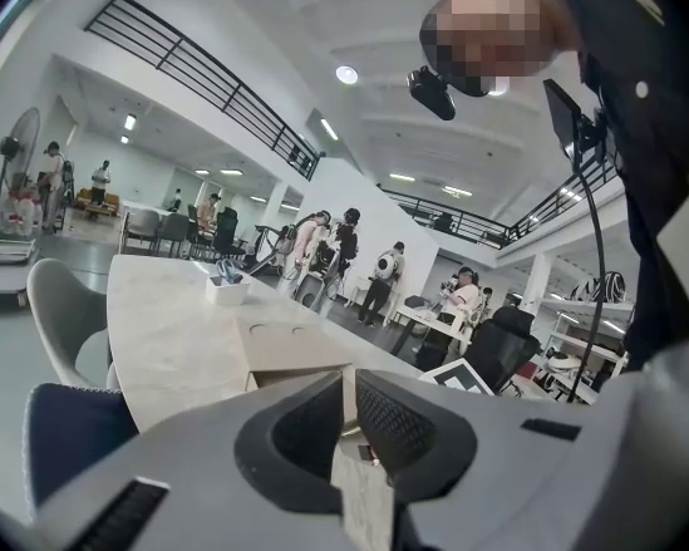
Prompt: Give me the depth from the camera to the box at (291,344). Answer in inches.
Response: Approximately 16.0 inches.

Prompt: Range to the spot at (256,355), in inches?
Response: Approximately 12.3 inches.

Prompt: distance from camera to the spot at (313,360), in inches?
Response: Approximately 14.8 inches.

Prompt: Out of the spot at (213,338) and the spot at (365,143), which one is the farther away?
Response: The spot at (365,143).

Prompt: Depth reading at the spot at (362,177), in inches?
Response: Approximately 174.3 inches.

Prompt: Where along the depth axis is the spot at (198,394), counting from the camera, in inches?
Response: Approximately 8.9 inches.

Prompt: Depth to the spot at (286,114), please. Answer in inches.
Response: Approximately 149.0 inches.

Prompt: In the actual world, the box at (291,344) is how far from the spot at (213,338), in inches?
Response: Approximately 7.2 inches.

